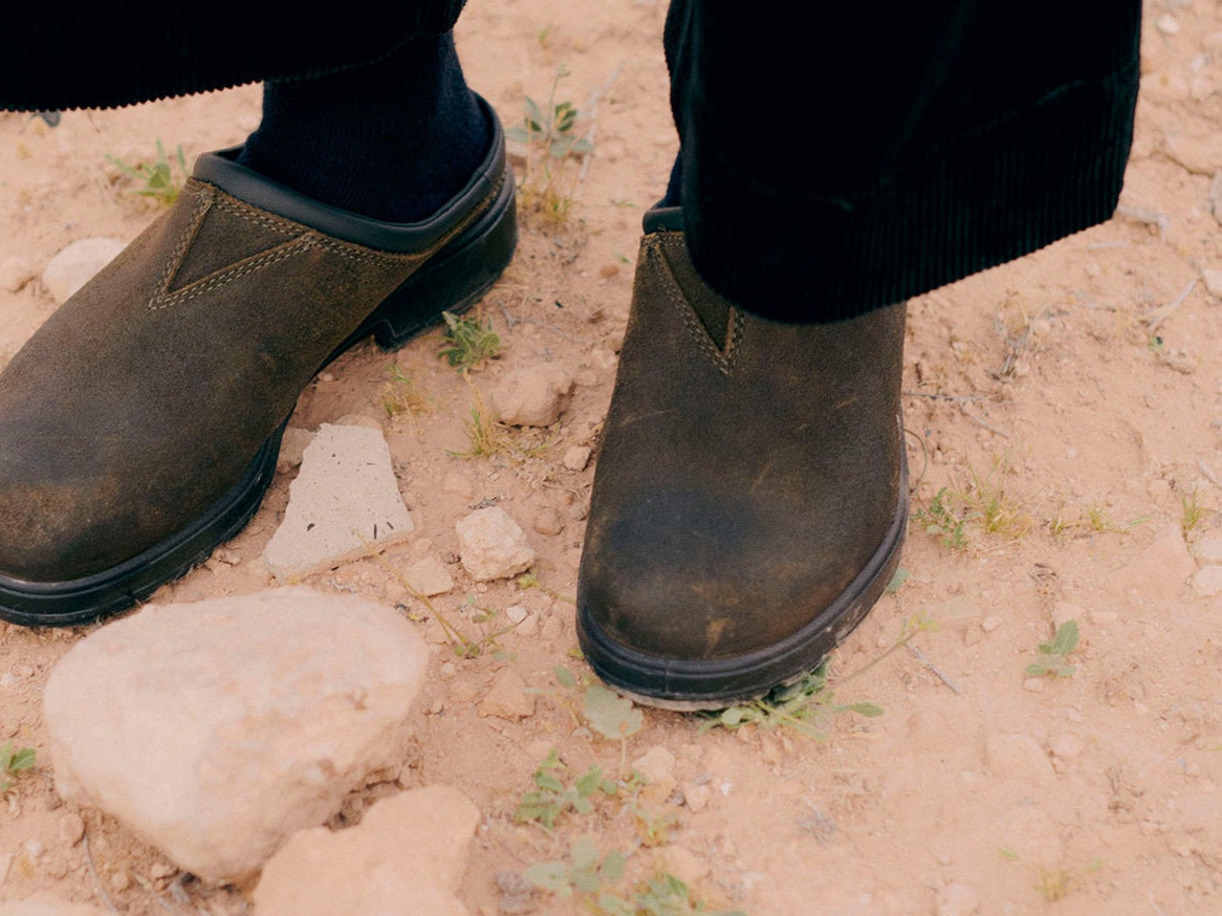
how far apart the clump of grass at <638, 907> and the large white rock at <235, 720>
approximately 15.9cm
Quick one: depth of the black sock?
approximately 87.8cm
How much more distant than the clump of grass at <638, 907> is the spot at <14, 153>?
approximately 35.5cm
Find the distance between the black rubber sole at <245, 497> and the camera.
approximately 87.5cm
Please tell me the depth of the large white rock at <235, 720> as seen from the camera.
approximately 71.8cm
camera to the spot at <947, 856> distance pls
approximately 75.3cm
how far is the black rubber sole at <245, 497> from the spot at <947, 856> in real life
approximately 32.5cm
